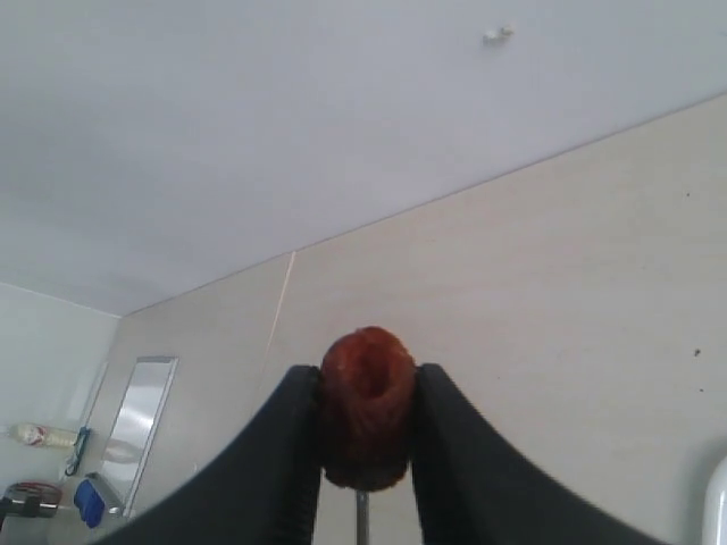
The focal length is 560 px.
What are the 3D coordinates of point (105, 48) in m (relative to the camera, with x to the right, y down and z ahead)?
(-0.199, -0.157, 0.439)

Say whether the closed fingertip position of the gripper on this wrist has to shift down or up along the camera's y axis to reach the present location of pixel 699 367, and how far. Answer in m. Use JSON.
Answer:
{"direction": "down", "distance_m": 0.027}

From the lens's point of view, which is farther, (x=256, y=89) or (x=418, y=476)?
(x=256, y=89)

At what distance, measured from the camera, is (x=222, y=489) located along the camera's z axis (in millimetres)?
73

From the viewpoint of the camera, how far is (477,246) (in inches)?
18.57

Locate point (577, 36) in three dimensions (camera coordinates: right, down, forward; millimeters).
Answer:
(124, -122, 324)

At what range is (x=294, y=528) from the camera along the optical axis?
8.3 centimetres

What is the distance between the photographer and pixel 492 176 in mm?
489

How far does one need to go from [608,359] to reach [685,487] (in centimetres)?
7.9

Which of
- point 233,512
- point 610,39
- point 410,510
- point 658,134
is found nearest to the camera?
point 233,512

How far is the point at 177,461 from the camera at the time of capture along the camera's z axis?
2.941ft

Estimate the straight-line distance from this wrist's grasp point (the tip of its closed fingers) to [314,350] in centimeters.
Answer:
53.7

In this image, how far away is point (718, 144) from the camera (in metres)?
0.326

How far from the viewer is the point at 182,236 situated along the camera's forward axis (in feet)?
2.836

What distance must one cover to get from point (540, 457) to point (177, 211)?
579 millimetres

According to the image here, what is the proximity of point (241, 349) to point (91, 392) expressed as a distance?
3.978ft

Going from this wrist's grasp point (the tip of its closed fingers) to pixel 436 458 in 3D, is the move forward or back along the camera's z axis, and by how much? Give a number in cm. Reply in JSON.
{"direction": "back", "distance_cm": 3.1}

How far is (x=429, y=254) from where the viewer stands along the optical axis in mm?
525

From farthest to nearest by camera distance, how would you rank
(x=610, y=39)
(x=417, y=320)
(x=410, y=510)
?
(x=417, y=320) → (x=410, y=510) → (x=610, y=39)

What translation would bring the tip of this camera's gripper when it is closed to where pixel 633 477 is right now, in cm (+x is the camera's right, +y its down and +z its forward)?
(14.1, 8.6, 17.7)

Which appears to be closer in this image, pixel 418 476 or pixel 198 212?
pixel 418 476

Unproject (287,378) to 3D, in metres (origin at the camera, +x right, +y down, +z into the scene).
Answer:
(-0.014, 0.025, 0.108)

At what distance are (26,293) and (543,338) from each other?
176.2cm

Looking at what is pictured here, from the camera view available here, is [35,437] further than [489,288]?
Yes

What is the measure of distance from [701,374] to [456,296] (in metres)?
0.207

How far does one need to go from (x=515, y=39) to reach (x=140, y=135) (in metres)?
0.395

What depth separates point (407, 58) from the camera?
14.65 inches
